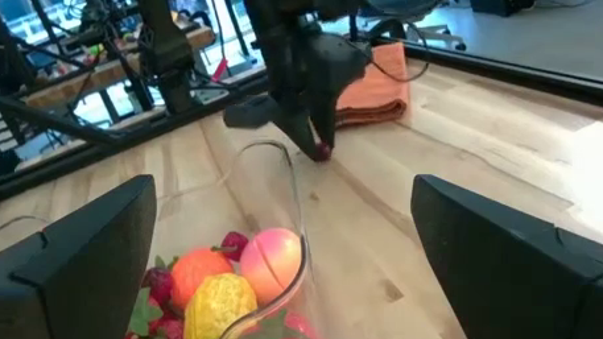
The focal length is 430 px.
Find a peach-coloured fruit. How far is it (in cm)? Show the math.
Position in the image: (271, 260)
Edges: (249, 283), (297, 235)
Size in the image = √((297 - 249)² + (283 - 235)²) = 68 px
Actual size ≈ 4.8 cm
Depth = focal length · actual size / size in the image = 430 · 4.8 / 68 = 30.4 cm
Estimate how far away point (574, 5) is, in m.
3.032
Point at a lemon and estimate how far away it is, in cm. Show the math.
Position in the image: (223, 301)
Edges: (185, 336), (245, 280)
Size in the image = √((245 - 185)² + (336 - 280)²) = 82 px
Actual size ≈ 5.0 cm
Depth = focal length · actual size / size in the image = 430 · 5.0 / 82 = 26.2 cm
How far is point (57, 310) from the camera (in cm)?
6.0
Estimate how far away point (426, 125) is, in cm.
48.1
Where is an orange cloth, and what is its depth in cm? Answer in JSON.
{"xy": [372, 102], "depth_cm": 54.5}
